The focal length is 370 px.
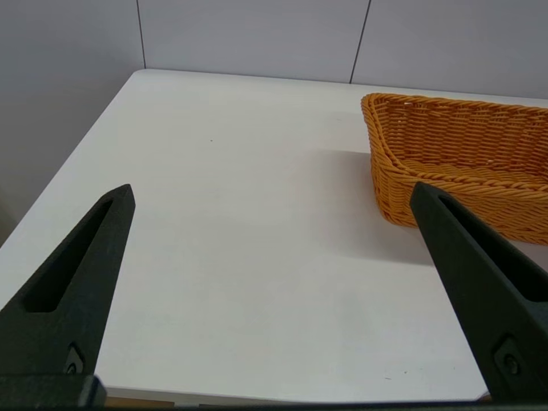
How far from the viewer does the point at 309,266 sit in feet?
1.180

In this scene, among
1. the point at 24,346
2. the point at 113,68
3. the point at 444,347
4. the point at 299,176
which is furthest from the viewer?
the point at 113,68

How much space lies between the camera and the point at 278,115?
1.954 feet

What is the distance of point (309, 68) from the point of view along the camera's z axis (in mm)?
702

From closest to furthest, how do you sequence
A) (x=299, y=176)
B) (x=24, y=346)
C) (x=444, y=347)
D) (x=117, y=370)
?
1. (x=24, y=346)
2. (x=117, y=370)
3. (x=444, y=347)
4. (x=299, y=176)

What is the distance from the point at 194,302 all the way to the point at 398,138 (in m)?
0.345

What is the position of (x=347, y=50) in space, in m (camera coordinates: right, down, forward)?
(0.133, -0.282, 0.681)

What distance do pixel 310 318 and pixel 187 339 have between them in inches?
4.11

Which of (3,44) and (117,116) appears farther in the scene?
(3,44)

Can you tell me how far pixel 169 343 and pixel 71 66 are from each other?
2.087 ft

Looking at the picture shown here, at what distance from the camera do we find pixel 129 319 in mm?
293

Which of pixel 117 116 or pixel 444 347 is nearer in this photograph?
pixel 444 347

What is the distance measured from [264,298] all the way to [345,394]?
9.9 centimetres

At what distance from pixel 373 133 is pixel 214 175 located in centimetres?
19.1

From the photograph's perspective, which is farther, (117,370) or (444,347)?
(444,347)

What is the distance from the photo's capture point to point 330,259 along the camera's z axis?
37.1 centimetres

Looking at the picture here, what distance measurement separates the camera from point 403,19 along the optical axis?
0.646m

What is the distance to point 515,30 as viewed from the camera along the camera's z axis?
0.666 metres

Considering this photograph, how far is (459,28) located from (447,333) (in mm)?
565

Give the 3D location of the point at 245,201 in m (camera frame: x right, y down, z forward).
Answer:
(-0.034, -0.004, 0.423)

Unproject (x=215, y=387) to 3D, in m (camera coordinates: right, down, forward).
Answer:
(-0.043, 0.132, 0.261)

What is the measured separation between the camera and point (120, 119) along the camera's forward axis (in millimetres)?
532

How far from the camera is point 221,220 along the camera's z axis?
395 millimetres
